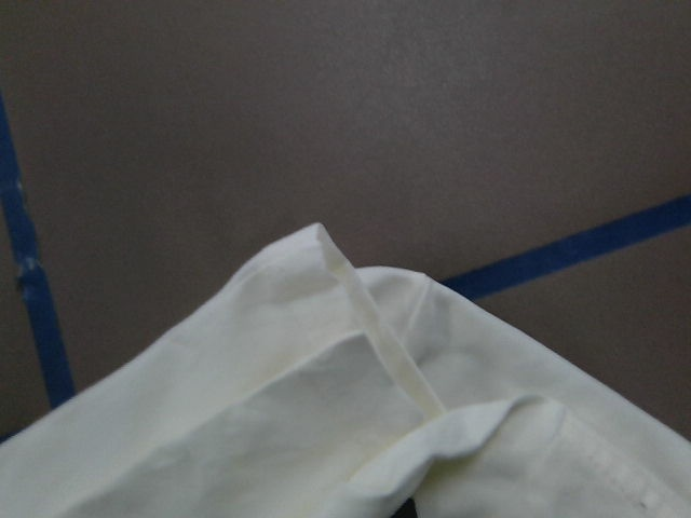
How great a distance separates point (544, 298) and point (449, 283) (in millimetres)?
33

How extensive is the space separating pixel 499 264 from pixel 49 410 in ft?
0.55

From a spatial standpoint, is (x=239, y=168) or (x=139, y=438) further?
(x=239, y=168)

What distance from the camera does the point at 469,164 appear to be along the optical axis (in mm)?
183

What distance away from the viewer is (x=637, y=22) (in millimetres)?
188

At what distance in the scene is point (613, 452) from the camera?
0.528 ft

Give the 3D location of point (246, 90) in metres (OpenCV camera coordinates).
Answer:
(-0.039, -0.065, 0.193)

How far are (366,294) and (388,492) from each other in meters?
0.07

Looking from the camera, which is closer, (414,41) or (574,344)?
(574,344)

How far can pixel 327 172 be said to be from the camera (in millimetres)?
186

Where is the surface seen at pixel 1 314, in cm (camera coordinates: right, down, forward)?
(-12.7, 2.1, 18.3)

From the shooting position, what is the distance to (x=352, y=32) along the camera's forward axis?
195 mm

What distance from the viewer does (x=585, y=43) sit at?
18.8cm

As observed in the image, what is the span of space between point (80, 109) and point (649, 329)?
0.23 m

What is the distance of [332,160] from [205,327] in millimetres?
76

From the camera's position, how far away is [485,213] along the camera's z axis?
0.18 m

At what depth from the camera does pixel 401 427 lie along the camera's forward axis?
168 millimetres

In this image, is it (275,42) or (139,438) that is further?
(275,42)

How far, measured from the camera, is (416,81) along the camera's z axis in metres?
0.19

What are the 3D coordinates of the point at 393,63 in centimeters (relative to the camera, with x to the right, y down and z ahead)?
(1.8, -7.5, 19.1)

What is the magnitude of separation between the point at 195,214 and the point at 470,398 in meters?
0.12
